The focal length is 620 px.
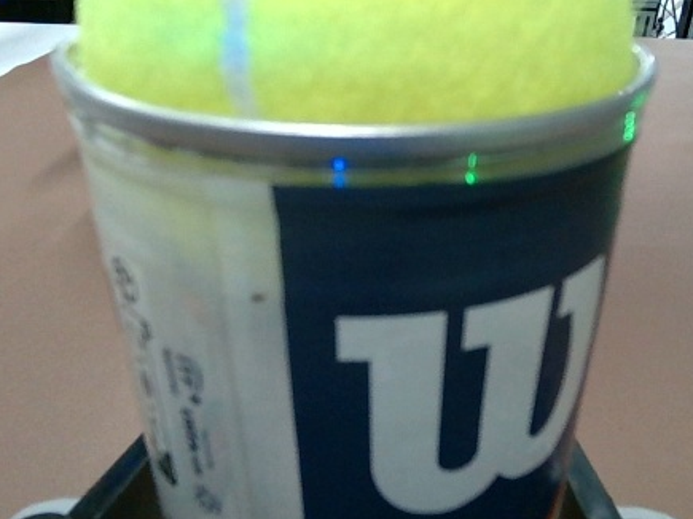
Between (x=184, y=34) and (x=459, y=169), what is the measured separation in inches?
1.31

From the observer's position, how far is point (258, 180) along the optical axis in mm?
67

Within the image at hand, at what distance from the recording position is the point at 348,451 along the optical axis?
3.16 inches

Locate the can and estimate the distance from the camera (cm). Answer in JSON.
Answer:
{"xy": [411, 371], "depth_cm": 7.6}

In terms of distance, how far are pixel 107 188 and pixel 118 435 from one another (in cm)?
25.1

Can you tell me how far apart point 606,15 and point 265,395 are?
63mm

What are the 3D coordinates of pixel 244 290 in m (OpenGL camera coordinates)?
(-0.012, -0.004, -0.073)

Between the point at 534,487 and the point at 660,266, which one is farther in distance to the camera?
the point at 660,266

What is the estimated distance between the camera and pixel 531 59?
0.222 feet

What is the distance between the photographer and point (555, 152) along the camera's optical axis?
0.069 metres

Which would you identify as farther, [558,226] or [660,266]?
[660,266]

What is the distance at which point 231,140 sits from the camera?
0.217 ft

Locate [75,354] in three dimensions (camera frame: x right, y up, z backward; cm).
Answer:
(-14.6, -5.1, -34.9)

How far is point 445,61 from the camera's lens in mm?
66

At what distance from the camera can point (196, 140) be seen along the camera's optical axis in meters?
0.067

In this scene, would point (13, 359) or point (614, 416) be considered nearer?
point (614, 416)

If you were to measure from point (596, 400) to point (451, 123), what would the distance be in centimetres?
28.7

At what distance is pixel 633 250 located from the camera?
43.6cm
